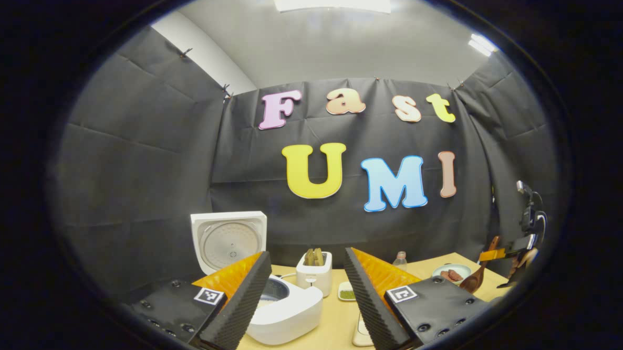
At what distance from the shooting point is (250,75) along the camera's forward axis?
2.471 m

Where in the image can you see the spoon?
(475, 281)

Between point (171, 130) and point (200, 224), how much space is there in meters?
0.714

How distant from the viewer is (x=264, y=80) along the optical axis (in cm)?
265.9

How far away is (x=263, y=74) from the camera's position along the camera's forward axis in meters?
2.453

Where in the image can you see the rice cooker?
[280, 307]

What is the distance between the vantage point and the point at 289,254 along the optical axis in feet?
2.765

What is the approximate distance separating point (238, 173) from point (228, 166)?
103 mm

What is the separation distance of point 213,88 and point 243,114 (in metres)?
0.400

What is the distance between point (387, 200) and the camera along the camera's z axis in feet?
2.690

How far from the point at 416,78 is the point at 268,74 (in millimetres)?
2588

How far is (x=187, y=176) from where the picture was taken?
79.9 centimetres

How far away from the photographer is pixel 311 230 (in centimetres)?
85.0

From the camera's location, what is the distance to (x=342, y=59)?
194.8cm

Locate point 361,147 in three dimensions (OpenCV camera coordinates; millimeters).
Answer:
(282, -178, 900)

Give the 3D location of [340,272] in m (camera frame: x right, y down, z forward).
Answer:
(0.152, 0.562, 0.709)

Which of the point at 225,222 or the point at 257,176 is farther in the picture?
the point at 257,176

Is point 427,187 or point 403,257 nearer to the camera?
point 403,257

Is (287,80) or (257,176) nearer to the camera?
(257,176)
